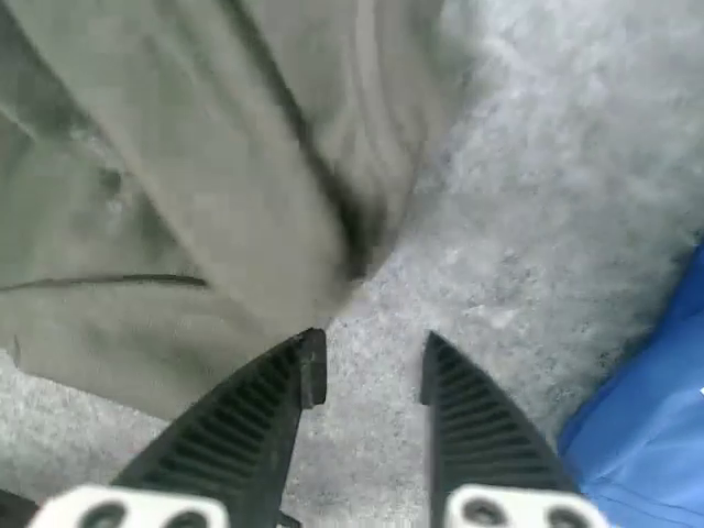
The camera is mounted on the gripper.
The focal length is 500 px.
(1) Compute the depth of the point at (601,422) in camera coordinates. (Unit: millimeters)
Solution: about 188 mm
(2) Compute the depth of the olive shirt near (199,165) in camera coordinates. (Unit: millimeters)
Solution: about 166 mm
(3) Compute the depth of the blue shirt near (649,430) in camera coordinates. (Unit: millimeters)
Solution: about 172 mm
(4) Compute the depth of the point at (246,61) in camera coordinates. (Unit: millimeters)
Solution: about 153 mm
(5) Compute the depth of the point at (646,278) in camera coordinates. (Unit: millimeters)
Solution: about 188 mm
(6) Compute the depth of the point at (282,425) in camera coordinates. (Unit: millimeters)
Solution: about 103 mm
